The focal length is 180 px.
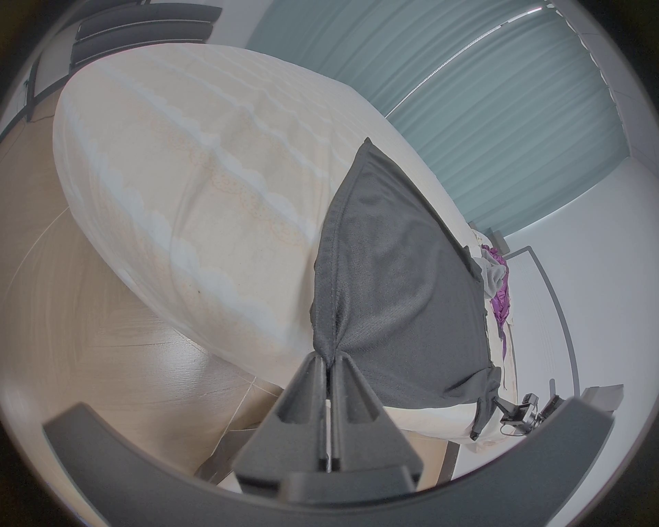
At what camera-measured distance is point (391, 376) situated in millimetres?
149

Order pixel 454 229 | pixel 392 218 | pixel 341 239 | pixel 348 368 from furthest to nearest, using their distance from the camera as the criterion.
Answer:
pixel 454 229 > pixel 392 218 > pixel 341 239 > pixel 348 368

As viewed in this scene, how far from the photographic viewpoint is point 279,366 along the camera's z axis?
0.12 meters

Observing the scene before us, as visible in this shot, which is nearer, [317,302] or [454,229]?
[317,302]

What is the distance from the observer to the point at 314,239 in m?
0.14

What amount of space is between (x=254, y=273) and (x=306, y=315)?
0.04 metres

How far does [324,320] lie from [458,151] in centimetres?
182.0

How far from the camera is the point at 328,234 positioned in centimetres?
14.9

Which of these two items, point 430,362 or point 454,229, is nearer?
point 430,362

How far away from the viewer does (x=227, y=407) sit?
328 millimetres

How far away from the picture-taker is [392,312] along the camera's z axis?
168 millimetres

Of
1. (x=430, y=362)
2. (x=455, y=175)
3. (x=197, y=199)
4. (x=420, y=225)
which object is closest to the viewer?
(x=197, y=199)

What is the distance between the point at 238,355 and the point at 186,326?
0.05 metres

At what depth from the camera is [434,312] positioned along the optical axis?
0.748 ft

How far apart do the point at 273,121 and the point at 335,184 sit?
0.357 ft

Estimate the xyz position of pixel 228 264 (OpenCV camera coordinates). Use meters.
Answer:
(-0.060, 0.001, 0.099)

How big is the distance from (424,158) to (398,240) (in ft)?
5.26

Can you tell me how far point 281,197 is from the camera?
137 millimetres

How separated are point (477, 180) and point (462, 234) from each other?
110.8 centimetres

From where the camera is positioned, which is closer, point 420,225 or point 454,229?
point 420,225

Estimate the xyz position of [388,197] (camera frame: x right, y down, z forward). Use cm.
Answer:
(9.4, -10.4, 26.2)

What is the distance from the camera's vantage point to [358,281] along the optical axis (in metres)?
0.15

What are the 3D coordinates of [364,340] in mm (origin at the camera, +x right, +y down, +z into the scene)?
(30, 64, 140)
